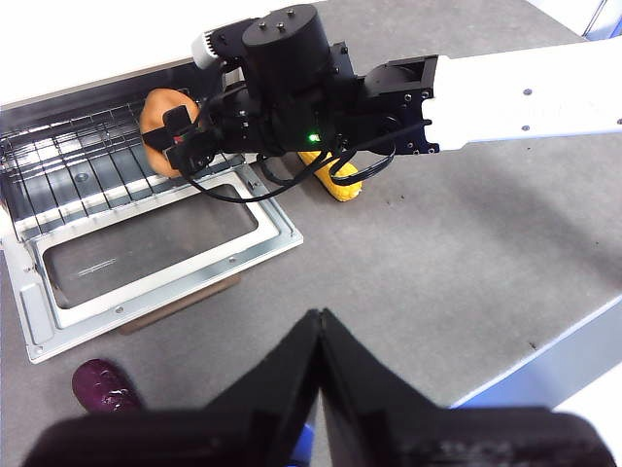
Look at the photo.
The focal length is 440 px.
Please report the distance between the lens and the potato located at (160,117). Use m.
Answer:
0.468
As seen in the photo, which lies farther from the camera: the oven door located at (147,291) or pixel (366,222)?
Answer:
pixel (366,222)
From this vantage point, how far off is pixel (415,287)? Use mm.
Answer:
536
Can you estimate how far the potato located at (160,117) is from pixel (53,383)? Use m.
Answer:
0.289
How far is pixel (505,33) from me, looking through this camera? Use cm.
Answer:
89.6
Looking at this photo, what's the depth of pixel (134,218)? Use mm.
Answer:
560
